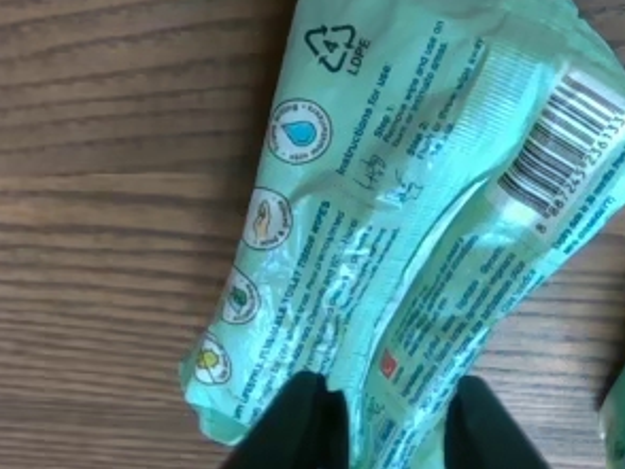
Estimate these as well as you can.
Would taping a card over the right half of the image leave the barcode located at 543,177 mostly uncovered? no
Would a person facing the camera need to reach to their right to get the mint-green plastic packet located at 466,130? no
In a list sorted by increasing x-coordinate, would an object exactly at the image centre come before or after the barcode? before
